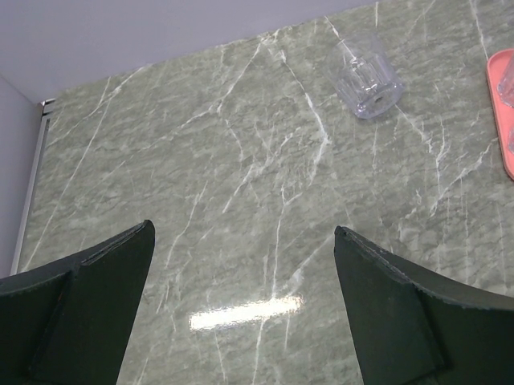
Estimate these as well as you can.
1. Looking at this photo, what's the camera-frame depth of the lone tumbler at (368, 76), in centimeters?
Close to 40.6 cm.
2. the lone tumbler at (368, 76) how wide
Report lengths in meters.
Looks like 0.076 m.
